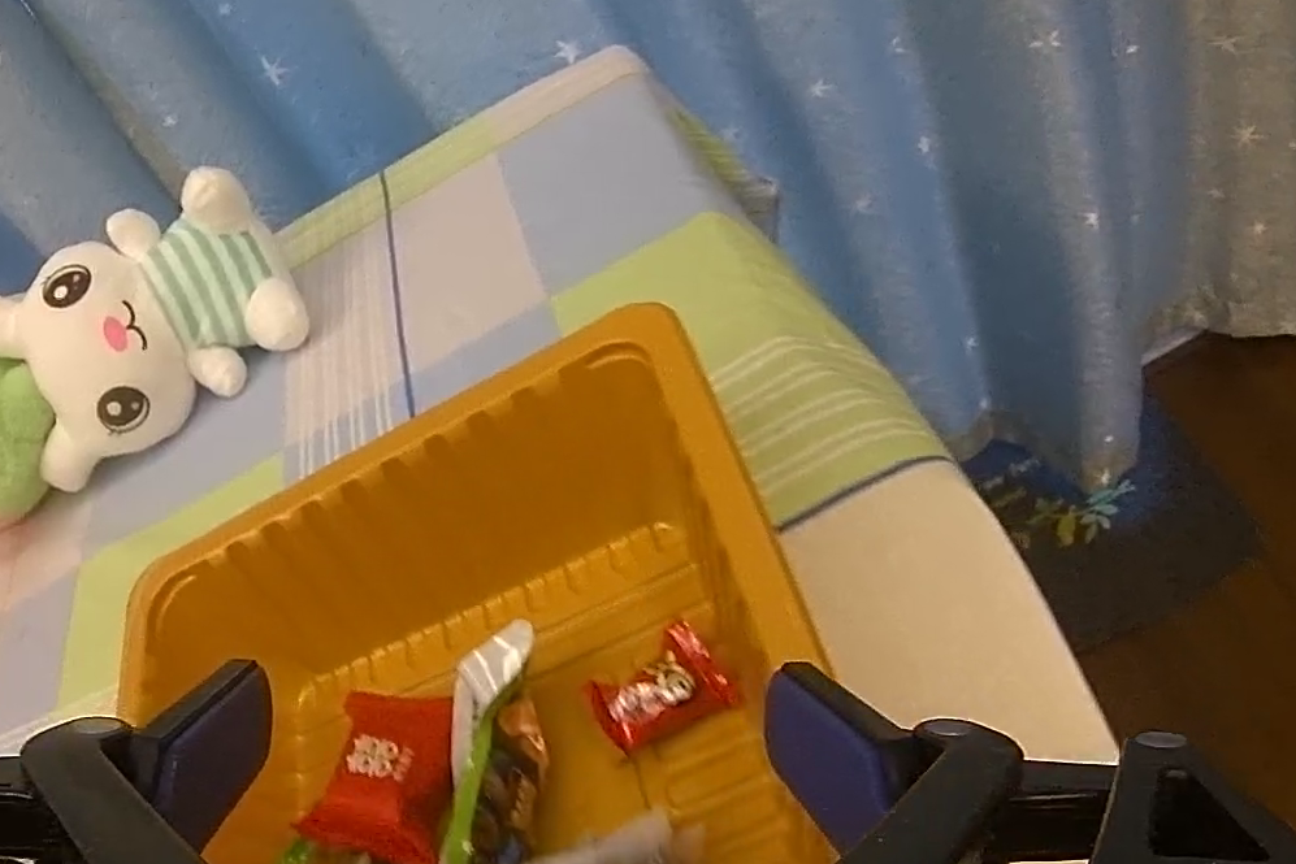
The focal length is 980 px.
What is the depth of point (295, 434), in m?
0.473
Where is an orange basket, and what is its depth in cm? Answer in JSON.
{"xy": [583, 498], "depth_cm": 31.6}
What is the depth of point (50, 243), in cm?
63.5
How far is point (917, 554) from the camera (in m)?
0.270
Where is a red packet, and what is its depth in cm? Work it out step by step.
Location: (684, 685)
Opposite edges: (607, 732), (713, 657)
Apparent size = √((713 − 607)² + (732 − 657)²) = 130 px
Real size ≈ 3.7 cm
Depth = focal length × real size / apparent size = 980 × 3.7 / 130 = 27.9 cm
